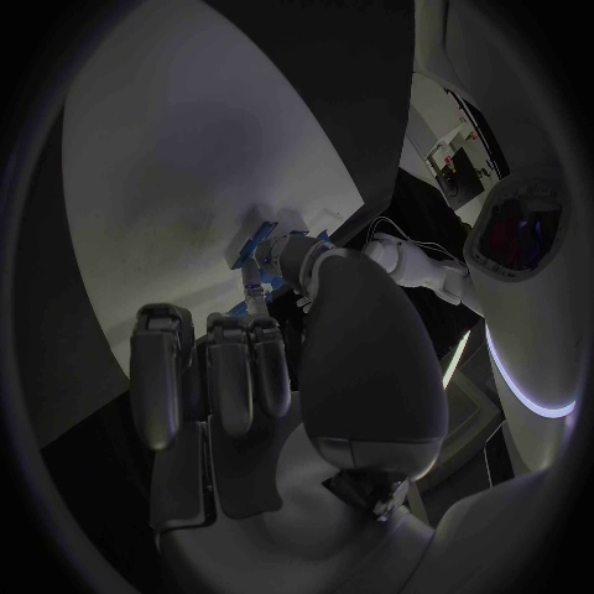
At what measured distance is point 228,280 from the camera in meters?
0.201

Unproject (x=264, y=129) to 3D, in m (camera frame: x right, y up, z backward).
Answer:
(-0.014, 0.067, -0.066)

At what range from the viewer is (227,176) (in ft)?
0.255

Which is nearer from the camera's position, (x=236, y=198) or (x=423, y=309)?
(x=236, y=198)

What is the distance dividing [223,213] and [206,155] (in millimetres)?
42

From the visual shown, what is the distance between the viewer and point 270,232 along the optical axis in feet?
0.441

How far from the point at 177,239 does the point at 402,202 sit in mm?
1463

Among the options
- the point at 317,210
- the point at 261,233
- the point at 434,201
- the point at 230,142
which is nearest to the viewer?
the point at 230,142

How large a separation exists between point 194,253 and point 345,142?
0.141 meters

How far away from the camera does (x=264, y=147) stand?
77 millimetres

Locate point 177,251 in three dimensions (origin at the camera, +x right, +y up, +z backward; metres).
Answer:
(-0.079, 0.025, -0.096)

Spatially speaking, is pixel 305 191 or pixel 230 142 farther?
pixel 305 191

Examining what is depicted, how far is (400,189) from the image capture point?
3.456 ft

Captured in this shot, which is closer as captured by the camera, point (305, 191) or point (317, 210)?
point (305, 191)

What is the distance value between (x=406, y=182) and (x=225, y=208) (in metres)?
1.509

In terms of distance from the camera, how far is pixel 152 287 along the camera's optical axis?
0.101 metres

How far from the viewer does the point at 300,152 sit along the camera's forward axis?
0.314 ft

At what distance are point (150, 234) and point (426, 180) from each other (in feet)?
5.572

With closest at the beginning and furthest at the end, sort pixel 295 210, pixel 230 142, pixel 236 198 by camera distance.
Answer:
pixel 230 142 < pixel 236 198 < pixel 295 210

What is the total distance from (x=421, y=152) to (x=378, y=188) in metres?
1.404

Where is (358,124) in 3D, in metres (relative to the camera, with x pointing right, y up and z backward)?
(0.052, 0.110, -0.099)

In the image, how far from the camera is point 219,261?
0.150 metres

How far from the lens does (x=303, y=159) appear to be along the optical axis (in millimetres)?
103
